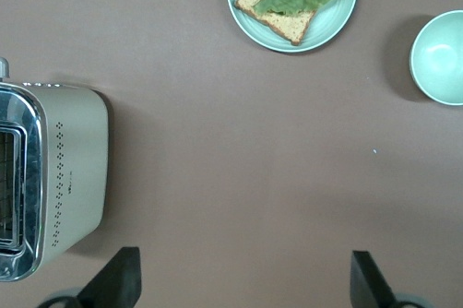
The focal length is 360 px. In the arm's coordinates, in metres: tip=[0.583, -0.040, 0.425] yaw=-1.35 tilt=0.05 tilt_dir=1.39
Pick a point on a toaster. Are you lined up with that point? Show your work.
Toaster: at (39, 135)
Going straight down, the gripper lands at: (274, 154)
Offset right in the picture ≈ -0.276 m
Offset up in the picture ≈ 0.048 m
Picture right, in the arm's axes = (cos(yaw), sin(yaw)) = (cos(-1.35), sin(-1.35)) = (0.219, -0.976)
Picture up, in the arm's axes = (-sin(yaw), cos(yaw)) = (0.976, 0.219)
Move = offset right × picture right + offset up × picture up = -0.276 × (0.219, -0.976) + 0.048 × (0.976, 0.219) = (-0.014, 0.280) m
Target = tip + move = (0.583, -0.040) + (-0.014, 0.280) = (0.569, 0.240) m
Distance to move = √((-0.014)² + 0.280²) = 0.280 m
Lined up (within 0.02 m)? 0.280 ≥ 0.02, so no
